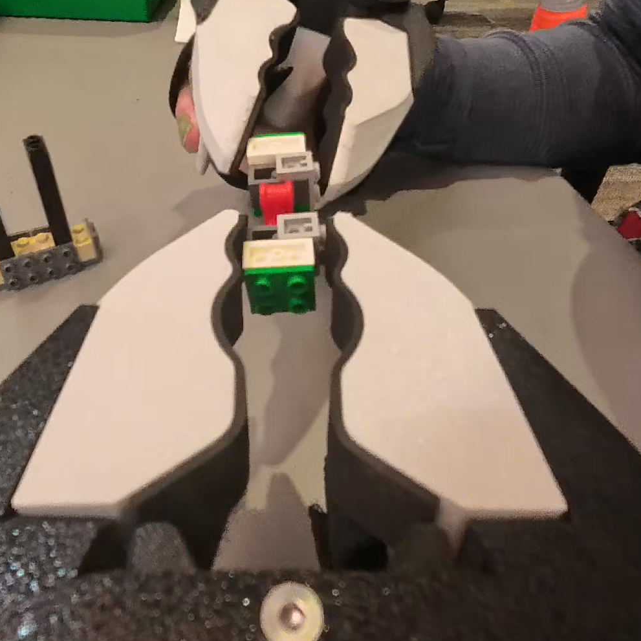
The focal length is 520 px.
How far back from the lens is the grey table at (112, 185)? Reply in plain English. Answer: Maybe 282 mm.
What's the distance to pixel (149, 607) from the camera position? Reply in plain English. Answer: Its depth is about 53 mm.
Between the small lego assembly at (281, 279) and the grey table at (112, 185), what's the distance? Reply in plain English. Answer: Somewhere around 212 mm.
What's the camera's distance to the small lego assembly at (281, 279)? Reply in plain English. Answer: Approximately 116 mm.
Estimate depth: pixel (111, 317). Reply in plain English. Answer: The camera is 91 mm from pixel (111, 317).
